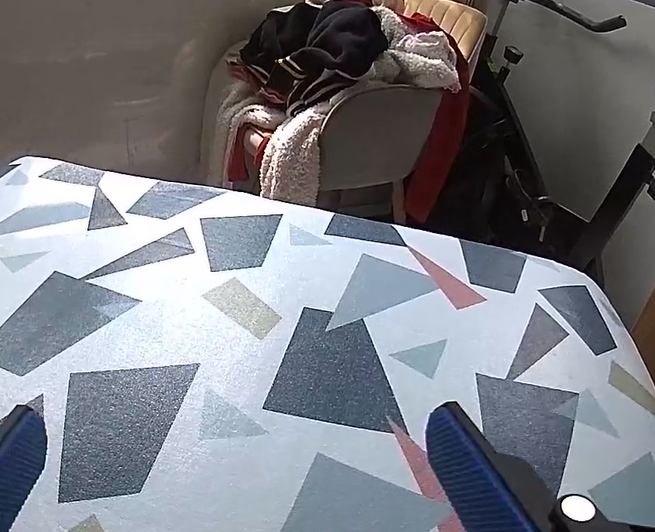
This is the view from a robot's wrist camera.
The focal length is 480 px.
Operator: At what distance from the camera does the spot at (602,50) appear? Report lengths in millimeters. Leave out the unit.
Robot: 1101
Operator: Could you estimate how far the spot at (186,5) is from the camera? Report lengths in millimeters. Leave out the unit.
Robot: 1144
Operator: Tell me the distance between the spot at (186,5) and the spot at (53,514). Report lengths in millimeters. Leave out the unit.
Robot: 1281
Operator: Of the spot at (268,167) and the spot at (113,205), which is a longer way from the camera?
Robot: spot at (268,167)
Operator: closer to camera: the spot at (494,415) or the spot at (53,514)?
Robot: spot at (53,514)
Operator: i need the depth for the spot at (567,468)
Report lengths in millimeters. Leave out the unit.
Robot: 352
